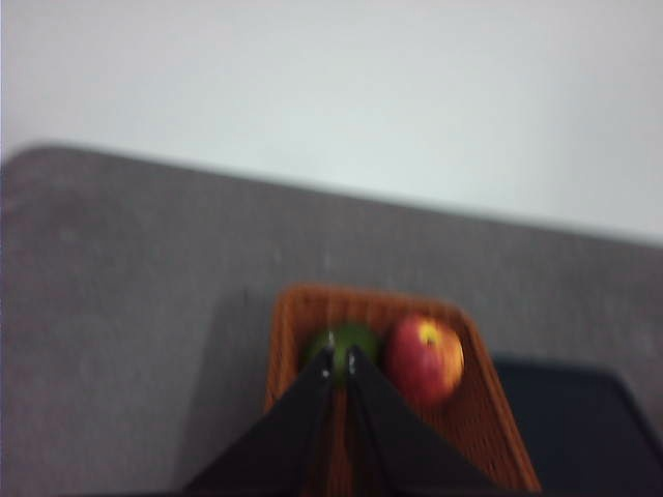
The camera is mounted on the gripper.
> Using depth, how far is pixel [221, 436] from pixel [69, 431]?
11.4 cm
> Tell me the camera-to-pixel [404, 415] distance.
9.0 cm
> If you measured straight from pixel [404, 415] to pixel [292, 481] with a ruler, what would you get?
2.7 cm
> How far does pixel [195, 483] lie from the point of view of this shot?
7.2 cm
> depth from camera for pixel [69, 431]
36.5 cm
